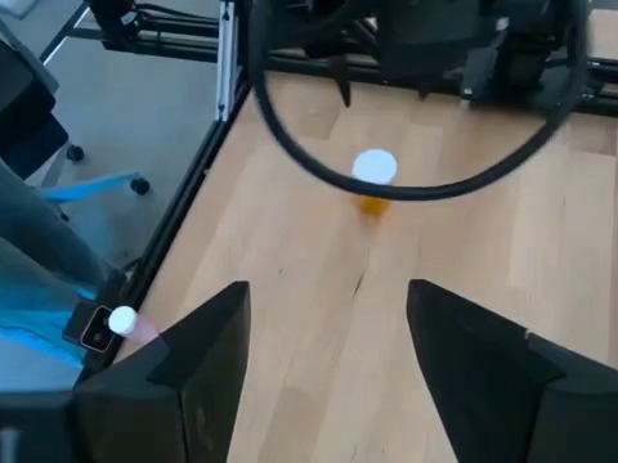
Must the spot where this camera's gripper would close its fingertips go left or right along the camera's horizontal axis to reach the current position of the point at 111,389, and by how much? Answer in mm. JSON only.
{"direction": "left", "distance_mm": 34}

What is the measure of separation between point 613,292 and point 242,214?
40.5 cm

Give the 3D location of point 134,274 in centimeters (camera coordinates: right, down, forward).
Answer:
(-20.8, 5.1, 49.2)

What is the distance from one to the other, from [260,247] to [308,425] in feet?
0.654

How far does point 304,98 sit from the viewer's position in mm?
593

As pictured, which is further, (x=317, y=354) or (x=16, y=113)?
(x=16, y=113)

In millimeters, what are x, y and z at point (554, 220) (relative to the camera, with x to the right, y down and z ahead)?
(266, -12, 455)

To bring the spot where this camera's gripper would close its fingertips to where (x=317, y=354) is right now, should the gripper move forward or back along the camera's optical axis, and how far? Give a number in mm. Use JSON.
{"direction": "forward", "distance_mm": 319}

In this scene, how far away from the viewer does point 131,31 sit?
2.230ft

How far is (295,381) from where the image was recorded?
0.420 metres

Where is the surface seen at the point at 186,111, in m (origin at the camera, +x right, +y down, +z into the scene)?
(-0.541, -0.530, 1.808)

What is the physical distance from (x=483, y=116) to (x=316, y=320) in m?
0.335

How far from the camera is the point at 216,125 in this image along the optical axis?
58.9 cm

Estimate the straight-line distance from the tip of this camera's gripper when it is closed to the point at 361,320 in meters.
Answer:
0.340

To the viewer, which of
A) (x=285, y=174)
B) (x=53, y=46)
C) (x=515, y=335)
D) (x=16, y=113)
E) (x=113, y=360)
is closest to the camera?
(x=515, y=335)

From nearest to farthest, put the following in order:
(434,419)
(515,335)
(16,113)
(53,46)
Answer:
(515,335) < (434,419) < (16,113) < (53,46)

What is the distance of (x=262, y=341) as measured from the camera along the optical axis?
443 mm

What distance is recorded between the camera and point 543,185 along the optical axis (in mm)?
476

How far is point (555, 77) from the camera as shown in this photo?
508 mm

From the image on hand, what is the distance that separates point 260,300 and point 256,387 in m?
0.092

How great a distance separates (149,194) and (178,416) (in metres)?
1.696

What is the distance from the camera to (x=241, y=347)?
0.091 metres

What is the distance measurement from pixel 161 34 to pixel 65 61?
1859 mm

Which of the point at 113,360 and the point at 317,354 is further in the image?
the point at 113,360

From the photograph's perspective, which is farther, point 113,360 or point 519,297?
point 113,360

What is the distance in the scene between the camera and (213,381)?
0.071 m

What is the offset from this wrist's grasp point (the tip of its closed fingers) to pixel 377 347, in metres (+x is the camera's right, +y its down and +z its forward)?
(0.061, 0.100, 0.313)
